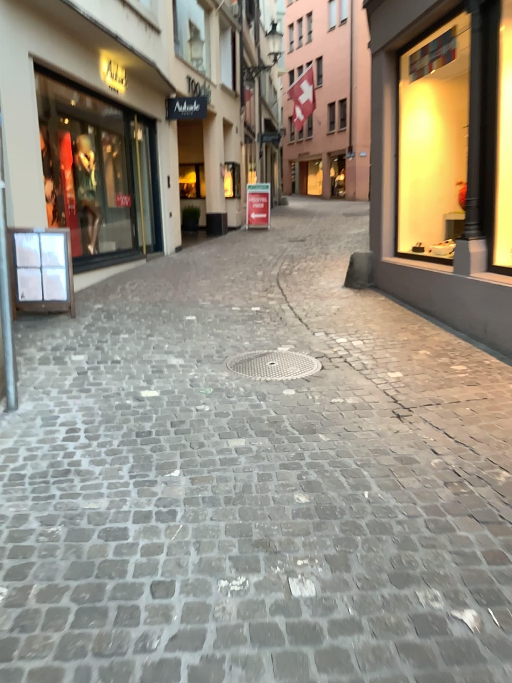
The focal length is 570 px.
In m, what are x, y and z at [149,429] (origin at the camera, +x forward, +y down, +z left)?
(2.99, 0.50, 0.55)

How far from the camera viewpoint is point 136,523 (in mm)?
2150

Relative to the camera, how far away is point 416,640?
1.61 metres

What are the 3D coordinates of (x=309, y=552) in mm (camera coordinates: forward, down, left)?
(1994, 761, -190)

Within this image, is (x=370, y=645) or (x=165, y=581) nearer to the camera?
(x=370, y=645)

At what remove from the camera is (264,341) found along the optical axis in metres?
4.68

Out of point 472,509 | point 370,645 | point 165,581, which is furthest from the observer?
point 472,509

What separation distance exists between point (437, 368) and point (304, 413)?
1296 millimetres

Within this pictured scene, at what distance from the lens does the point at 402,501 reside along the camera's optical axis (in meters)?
2.33

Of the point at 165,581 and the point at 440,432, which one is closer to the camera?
the point at 165,581

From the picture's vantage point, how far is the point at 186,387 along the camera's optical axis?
3.62 meters

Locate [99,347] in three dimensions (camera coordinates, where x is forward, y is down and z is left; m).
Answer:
(4.40, 0.10, 1.20)

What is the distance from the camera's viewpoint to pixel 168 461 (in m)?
2.64

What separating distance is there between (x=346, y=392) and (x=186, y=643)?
7.23ft

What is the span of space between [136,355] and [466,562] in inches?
113

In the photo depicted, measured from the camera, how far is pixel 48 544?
202 cm

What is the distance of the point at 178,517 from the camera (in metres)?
2.19

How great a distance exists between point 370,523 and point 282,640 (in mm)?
692

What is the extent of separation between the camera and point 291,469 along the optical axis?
8.50 feet

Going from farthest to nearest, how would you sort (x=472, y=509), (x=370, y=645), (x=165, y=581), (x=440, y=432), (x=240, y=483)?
(x=440, y=432) > (x=240, y=483) > (x=472, y=509) > (x=165, y=581) > (x=370, y=645)

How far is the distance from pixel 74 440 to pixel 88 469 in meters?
0.34

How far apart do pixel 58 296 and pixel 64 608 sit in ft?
11.2
